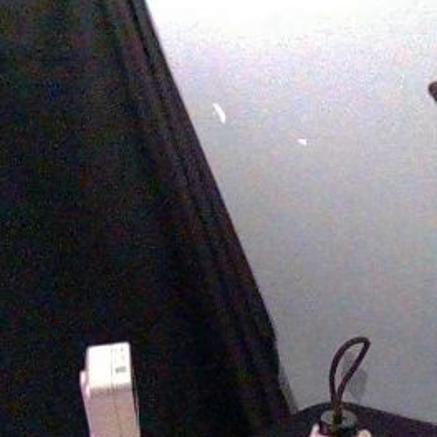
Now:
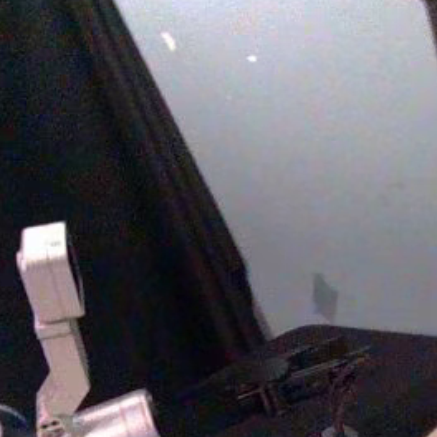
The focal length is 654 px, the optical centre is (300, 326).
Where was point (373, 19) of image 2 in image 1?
[433, 126]
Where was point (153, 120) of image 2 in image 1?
[198, 186]
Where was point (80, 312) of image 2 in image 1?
[136, 435]
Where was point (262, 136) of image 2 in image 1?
[306, 215]
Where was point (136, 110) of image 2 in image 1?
[183, 175]
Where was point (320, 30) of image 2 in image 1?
[375, 127]
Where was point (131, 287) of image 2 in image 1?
[162, 348]
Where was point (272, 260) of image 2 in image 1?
[304, 333]
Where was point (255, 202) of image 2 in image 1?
[293, 276]
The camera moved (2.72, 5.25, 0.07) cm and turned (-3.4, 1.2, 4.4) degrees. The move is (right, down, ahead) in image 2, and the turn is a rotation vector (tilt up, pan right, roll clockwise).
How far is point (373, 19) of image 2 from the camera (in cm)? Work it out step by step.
In image 1: (433, 126)
Lens distortion: small
Without the rotation = (433, 126) rotated by (3.4, -1.2, -4.4) degrees = (404, 74)
Parallax in y = 74 - 19 = 55 px
Pixels from centre = 74 - 326 = -252 px
Depth = (focal length * move down - pixels from centre * move ahead) / parallax = (654 * 5.25 - (-252) * 0.07) / 55 = (3433.5 - (-17.64)) / 55 = 3451.14 / 55 = 62.7 cm
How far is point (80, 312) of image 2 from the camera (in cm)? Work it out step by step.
In image 1: (136, 435)
Lens distortion: small
Without the rotation = (136, 435) rotated by (3.4, -1.2, -4.4) degrees = (130, 409)
Parallax in y = 409 - 312 = 97 px
Pixels from centre = 409 - 326 = 83 px
Depth = (focal length * move down - pixels from centre * move ahead) / parallax = (654 * 5.25 - 83 * 0.07) / 97 = (3433.5 - 5.81) / 97 = 3427.69 / 97 = 35.3 cm
